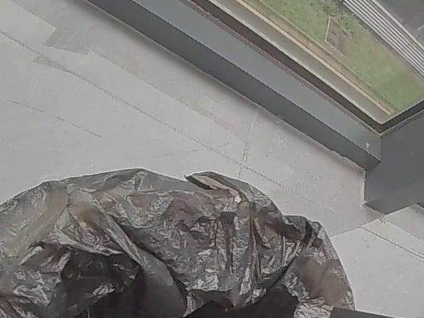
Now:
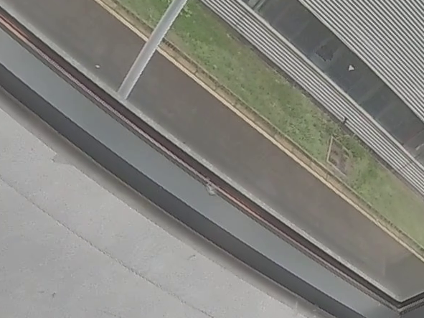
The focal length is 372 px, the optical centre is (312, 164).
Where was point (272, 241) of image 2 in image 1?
[222, 37]
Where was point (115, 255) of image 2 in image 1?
[34, 47]
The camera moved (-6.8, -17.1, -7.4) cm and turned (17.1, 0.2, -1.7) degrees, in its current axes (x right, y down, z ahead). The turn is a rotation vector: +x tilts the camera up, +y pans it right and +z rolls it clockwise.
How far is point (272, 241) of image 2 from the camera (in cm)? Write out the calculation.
In image 1: (222, 37)
Lens distortion: too large to triangulate
Estimated depth ~ 66.7 cm
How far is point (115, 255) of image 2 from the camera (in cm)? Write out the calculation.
In image 1: (34, 47)
Lens distortion: too large to triangulate
Estimated depth ~ 49.4 cm
